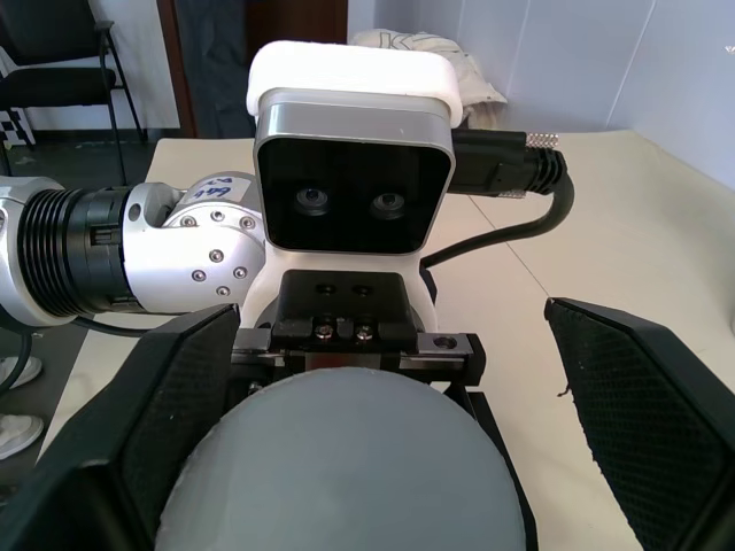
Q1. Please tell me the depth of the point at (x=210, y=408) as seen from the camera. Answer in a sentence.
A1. The z-distance from the camera to the point at (x=210, y=408) is 8.3 cm.

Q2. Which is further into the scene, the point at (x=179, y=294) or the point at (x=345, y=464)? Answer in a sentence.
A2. Of the point at (x=179, y=294) and the point at (x=345, y=464), the more distant from the viewpoint is the point at (x=179, y=294).

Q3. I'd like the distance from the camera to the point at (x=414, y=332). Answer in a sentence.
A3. The point at (x=414, y=332) is at a depth of 11.7 cm.

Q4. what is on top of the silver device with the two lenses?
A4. a white cap-like piece

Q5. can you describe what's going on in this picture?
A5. a silver and black robot arm with a two-lens camera unit is seen up close, with dark textured gripper fingers on either side and a smooth grey rounded shape in front. behind it is a cream tabletop against a pale wall. a black chair and part of someone's white shoes show on the left.

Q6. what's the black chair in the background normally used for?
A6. it's normally used for sitting on.

